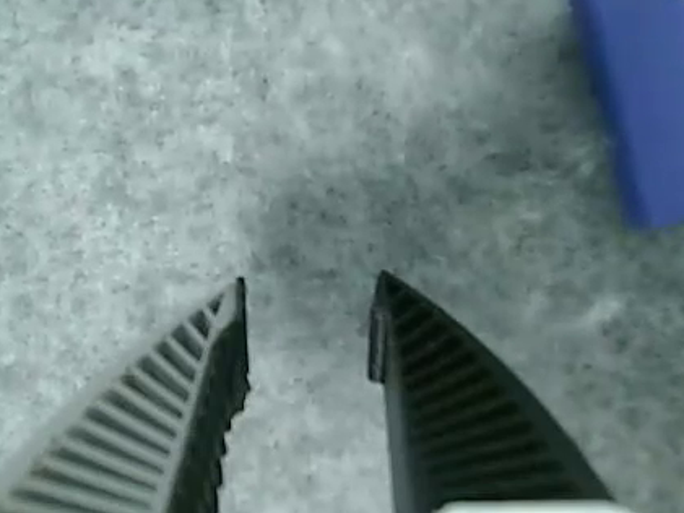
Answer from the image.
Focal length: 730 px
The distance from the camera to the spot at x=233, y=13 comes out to 4.8 inches.
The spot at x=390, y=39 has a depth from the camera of 4.8 inches.
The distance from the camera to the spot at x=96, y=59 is 4.9 inches.
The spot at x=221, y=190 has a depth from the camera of 5.0 inches.
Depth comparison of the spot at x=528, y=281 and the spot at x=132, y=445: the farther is the spot at x=528, y=281.
